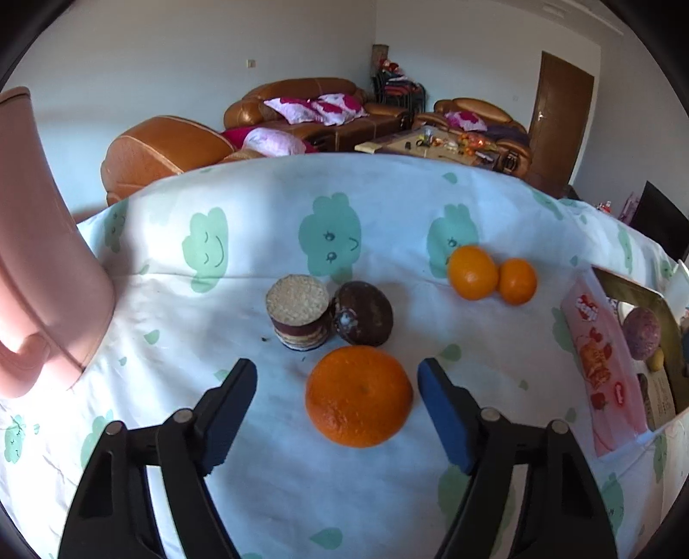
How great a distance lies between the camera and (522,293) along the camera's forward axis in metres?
0.157

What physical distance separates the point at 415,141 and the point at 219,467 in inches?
76.52

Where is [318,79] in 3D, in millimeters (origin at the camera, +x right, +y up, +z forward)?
(-205, 2456, 2264)

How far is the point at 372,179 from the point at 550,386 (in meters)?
0.196

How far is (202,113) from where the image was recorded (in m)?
1.680

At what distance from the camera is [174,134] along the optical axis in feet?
2.457

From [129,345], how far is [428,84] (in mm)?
4573

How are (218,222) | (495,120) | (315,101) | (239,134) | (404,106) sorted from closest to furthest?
(218,222) → (239,134) → (315,101) → (495,120) → (404,106)

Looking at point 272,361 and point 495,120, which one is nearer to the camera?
point 272,361

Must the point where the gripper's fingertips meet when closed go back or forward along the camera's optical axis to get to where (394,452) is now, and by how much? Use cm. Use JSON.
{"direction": "back", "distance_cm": 2.1}

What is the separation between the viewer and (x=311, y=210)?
6.99 inches

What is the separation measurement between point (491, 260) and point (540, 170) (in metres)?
4.466

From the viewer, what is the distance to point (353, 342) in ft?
0.450

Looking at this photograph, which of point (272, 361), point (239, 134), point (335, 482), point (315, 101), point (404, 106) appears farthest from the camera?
point (404, 106)

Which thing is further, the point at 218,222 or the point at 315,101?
the point at 315,101

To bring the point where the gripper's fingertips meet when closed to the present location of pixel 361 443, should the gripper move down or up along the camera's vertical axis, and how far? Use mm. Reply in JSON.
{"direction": "down", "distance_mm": 27}

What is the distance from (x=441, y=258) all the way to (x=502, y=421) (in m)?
0.145

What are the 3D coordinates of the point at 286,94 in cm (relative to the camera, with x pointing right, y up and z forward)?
(-48.8, 192.2, 197.0)

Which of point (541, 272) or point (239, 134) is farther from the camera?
point (239, 134)

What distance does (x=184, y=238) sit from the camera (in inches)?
7.13

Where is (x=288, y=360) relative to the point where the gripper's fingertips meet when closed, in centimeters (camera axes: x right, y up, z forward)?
(-2.7, -0.3, 1.4)

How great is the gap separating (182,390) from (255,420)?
47 mm

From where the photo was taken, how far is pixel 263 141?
3.314 ft

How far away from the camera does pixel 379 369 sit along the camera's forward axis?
0.103 meters

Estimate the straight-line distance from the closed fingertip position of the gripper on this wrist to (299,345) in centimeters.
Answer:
2.5

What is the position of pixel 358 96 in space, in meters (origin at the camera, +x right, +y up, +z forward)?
(0.286, 2.559, 2.709)

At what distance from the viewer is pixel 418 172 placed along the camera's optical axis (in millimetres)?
183
